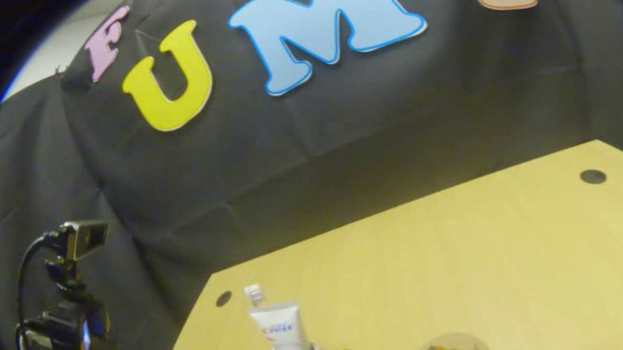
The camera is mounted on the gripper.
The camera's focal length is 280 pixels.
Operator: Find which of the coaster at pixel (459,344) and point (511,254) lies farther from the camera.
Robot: Point (511,254)
